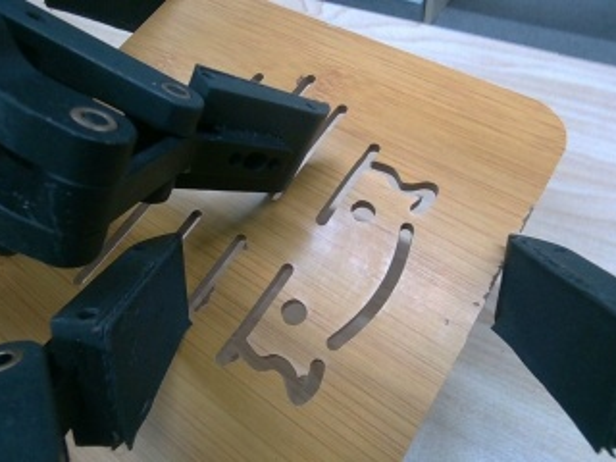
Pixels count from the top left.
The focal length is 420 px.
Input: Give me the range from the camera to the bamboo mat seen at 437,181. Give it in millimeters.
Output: 95
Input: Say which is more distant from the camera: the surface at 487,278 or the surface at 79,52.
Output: surface at 487,278
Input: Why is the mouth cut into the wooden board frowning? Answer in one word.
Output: Smiling
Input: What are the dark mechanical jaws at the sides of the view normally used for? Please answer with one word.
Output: Grasping
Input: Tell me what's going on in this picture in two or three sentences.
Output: A light brown wooden board with rounded corners lies on a pale wood-grain surface, with slots and a smiling face cut through it. Dark mechanical parts reach in from the left, and another dark jaw-like piece is at the right edge.
